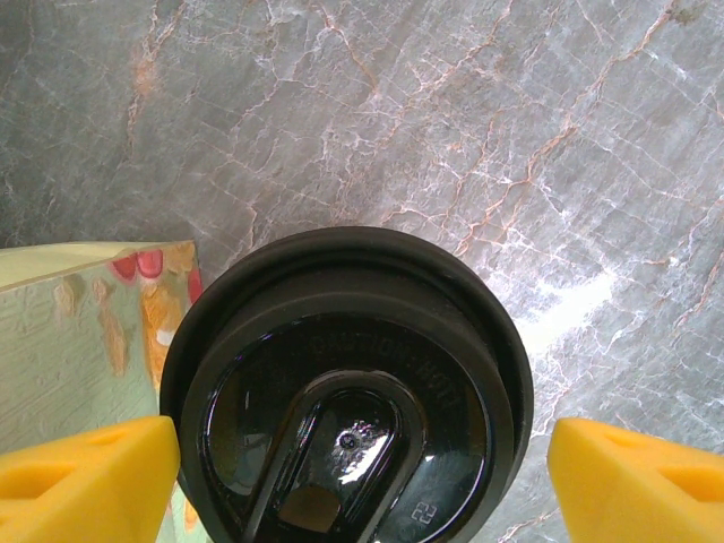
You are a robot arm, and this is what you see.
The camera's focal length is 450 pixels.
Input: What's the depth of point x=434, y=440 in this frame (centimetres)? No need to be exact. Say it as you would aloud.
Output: ten centimetres
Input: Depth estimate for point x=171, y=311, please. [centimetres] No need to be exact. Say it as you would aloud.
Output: seventeen centimetres
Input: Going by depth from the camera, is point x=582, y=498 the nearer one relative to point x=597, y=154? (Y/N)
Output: Y
